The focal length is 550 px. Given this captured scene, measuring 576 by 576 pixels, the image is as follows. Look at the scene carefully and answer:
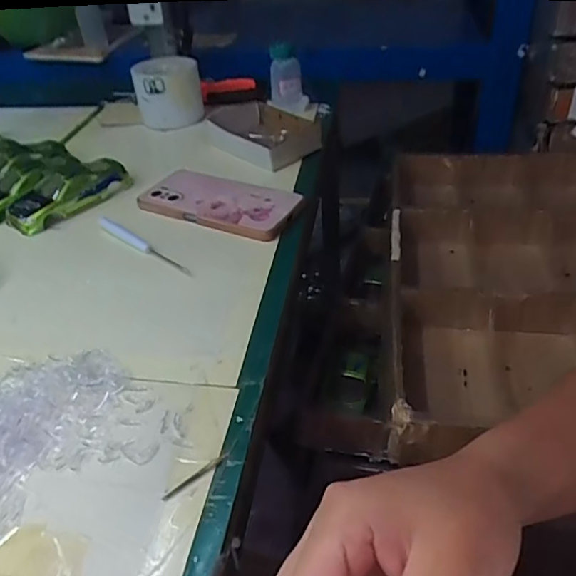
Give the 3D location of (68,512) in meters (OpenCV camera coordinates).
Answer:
(-0.120, 0.123, 0.299)

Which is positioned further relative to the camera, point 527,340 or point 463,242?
point 463,242

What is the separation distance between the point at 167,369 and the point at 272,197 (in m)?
0.215

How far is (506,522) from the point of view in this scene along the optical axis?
0.202m

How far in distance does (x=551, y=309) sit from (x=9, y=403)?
0.436 metres

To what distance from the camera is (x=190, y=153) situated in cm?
65.9

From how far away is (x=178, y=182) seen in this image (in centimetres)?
55.7

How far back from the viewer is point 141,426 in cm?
34.0

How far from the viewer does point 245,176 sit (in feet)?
2.000

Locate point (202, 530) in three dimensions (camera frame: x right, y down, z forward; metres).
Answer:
(-0.045, 0.128, 0.289)

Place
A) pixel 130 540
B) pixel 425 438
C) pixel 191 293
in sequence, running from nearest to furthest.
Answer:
1. pixel 130 540
2. pixel 425 438
3. pixel 191 293

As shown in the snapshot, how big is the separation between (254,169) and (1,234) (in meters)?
0.262

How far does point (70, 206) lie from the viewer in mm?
536

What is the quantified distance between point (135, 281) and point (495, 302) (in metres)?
0.312

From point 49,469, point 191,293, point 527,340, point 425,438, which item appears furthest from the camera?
point 527,340

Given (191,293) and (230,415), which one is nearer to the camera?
(230,415)

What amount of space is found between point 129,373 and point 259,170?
29.0cm

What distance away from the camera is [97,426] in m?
0.343

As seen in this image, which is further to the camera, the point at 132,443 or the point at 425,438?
the point at 425,438

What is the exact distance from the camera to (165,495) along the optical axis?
304 mm

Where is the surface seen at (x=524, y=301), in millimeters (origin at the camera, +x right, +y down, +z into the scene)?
(207, 12, 480)

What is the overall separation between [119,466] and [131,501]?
2.5 centimetres

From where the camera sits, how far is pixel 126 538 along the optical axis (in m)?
0.287
